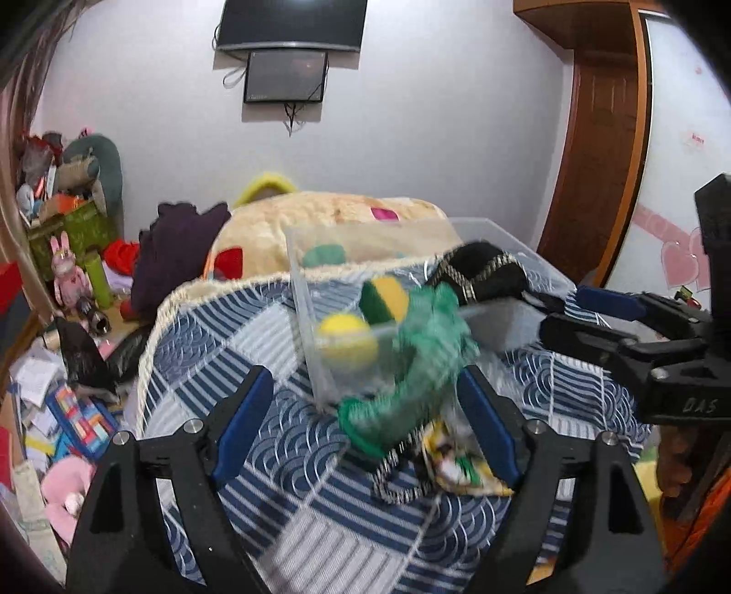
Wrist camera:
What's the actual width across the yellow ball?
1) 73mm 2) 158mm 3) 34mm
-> 3)
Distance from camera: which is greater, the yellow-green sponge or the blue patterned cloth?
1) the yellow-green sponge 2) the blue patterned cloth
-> 1)
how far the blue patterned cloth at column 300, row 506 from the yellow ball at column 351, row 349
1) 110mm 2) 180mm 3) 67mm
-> 1)
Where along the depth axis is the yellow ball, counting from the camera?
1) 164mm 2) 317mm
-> 1)
